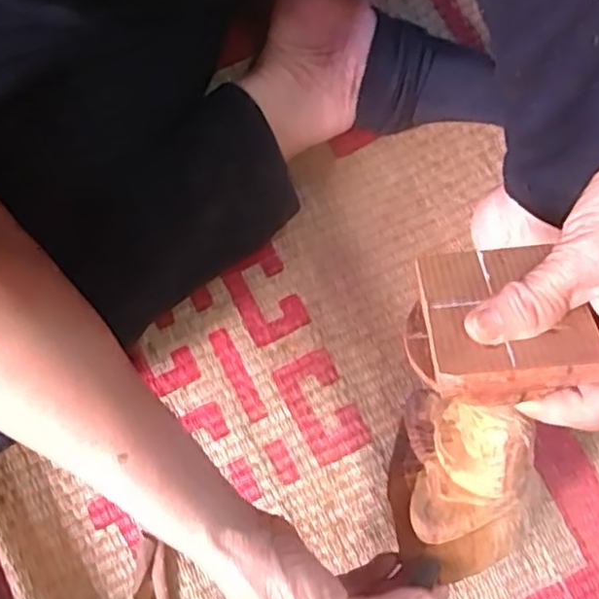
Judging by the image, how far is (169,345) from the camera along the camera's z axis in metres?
0.474

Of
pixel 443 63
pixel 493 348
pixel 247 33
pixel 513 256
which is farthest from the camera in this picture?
pixel 247 33

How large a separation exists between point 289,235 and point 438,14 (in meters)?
0.221

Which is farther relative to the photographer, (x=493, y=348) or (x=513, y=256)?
(x=513, y=256)

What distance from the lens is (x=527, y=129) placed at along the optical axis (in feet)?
1.079

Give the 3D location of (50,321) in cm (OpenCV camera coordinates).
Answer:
(-12.1, 1.2, 33.0)

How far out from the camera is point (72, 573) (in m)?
0.428

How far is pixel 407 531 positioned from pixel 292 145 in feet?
0.898

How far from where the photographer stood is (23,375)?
12.50 inches

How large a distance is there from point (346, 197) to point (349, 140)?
4.3cm

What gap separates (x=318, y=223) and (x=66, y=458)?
24.7 centimetres

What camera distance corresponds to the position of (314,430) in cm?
45.4

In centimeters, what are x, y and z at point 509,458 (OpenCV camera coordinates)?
(10.5, 8.0, 31.8)

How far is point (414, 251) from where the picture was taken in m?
0.484

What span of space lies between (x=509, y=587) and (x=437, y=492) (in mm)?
120

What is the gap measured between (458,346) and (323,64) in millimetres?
266

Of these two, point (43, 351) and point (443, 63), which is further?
point (443, 63)

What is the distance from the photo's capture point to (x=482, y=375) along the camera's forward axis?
261 millimetres

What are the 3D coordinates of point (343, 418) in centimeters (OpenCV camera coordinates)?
(3.2, 8.4, 45.3)

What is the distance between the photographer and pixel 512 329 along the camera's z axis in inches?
10.43

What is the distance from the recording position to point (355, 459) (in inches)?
17.51

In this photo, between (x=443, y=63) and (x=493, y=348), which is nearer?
(x=493, y=348)

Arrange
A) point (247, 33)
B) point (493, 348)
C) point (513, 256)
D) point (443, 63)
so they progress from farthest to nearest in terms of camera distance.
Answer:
point (247, 33), point (443, 63), point (513, 256), point (493, 348)
